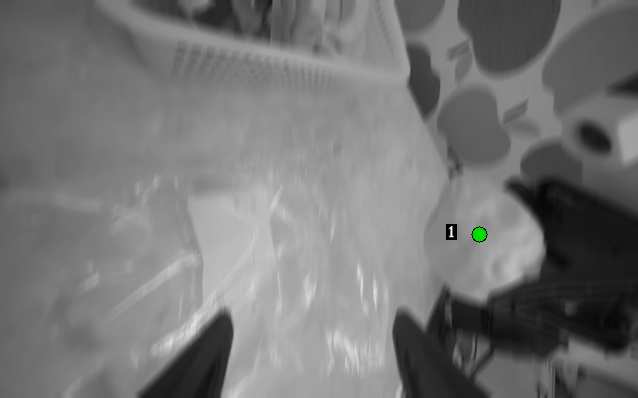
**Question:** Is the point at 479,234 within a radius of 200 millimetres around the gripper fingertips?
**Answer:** yes

